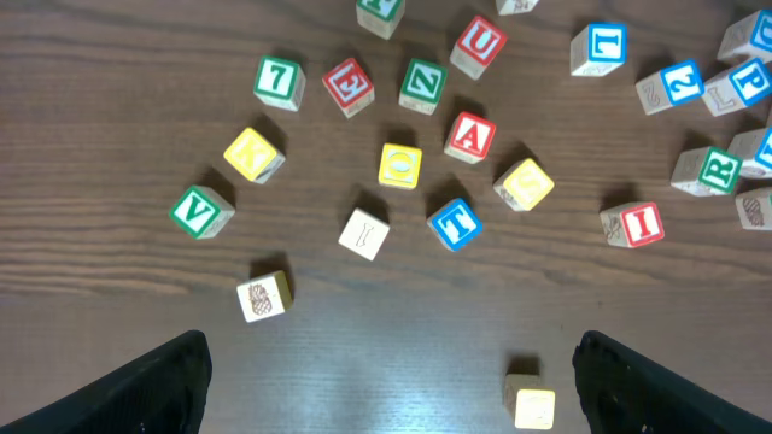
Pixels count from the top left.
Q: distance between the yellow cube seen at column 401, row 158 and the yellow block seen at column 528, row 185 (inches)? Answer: Approx. 4.0in.
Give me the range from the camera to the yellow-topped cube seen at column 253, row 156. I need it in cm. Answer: Approx. 29.6cm.
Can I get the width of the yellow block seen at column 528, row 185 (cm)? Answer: Approx. 2.9cm.
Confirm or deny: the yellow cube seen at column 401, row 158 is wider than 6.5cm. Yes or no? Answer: No.
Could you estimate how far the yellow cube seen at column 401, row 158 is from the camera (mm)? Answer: Approx. 299mm.
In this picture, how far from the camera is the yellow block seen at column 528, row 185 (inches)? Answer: Approx. 11.9in.
